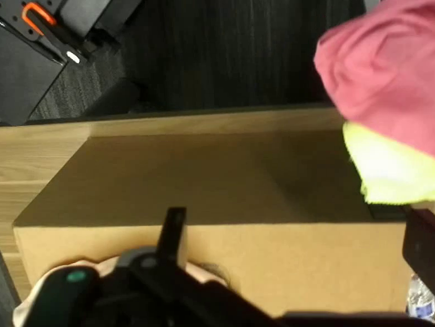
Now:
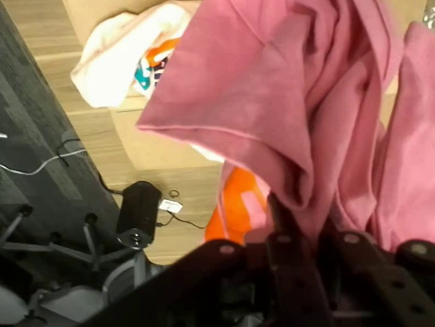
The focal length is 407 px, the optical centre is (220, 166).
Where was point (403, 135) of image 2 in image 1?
out of view
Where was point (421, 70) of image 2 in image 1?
out of view
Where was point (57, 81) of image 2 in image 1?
[23, 278]
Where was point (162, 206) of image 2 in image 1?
out of view
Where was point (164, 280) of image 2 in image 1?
on the gripper
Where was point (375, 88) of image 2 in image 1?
out of view
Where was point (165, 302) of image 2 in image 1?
on the gripper
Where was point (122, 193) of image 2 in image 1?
out of view
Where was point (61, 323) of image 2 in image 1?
out of view
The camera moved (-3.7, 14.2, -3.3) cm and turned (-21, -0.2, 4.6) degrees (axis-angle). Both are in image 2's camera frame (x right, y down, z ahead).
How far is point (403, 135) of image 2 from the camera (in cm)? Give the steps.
In image 1: out of view, so can't triangulate
Estimated depth ≈ 14.7 cm
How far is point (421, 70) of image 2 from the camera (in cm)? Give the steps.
In image 1: out of view, so can't triangulate
Estimated depth ≈ 15.4 cm
